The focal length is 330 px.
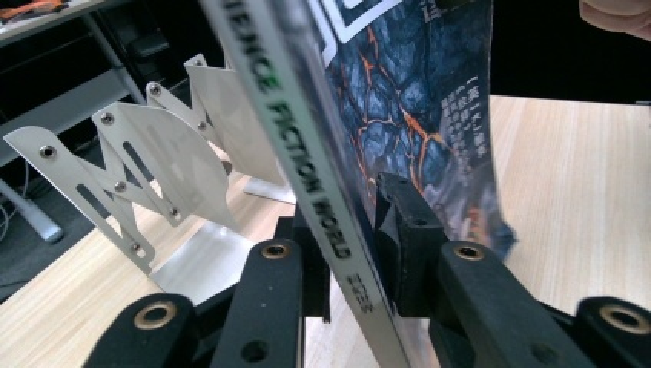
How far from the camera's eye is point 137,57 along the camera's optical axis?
6.386 ft

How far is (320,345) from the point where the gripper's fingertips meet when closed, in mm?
173

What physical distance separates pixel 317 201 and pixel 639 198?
34.6cm

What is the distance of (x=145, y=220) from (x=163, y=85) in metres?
2.399

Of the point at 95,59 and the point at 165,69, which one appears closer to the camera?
the point at 95,59

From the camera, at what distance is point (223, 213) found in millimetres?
312

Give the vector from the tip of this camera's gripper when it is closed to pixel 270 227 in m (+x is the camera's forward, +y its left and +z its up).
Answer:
(0.231, 0.066, -0.038)

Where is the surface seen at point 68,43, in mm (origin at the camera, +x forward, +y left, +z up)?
(1667, 1299, 710)

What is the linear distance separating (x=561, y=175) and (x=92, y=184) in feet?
1.368

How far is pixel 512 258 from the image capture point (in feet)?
0.875

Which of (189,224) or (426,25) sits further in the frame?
(189,224)

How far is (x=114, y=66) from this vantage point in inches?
71.54

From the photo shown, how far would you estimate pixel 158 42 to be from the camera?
196.4cm

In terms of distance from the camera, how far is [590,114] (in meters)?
0.370

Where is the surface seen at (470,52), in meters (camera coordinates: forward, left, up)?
(0.171, -0.075, 0.068)

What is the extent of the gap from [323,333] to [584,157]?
0.303 m

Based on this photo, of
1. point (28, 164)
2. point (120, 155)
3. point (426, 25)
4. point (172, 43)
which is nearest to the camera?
point (426, 25)

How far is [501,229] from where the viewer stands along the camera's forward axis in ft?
0.843

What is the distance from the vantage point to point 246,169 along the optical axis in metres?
0.382

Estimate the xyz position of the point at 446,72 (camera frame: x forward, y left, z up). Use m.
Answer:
(0.166, -0.060, 0.056)

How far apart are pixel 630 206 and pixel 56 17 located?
1.615 m

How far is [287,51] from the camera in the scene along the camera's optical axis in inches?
2.37

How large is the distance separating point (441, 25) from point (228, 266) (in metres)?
0.268

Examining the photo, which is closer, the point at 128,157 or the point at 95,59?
the point at 128,157

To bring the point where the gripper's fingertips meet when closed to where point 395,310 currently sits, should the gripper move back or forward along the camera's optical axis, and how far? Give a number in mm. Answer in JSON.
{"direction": "back", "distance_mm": 30}

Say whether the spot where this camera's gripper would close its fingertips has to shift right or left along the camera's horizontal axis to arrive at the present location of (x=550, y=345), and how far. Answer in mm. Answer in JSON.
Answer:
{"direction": "right", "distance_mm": 23}

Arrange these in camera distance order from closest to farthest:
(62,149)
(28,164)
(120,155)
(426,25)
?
(426,25) → (62,149) → (120,155) → (28,164)
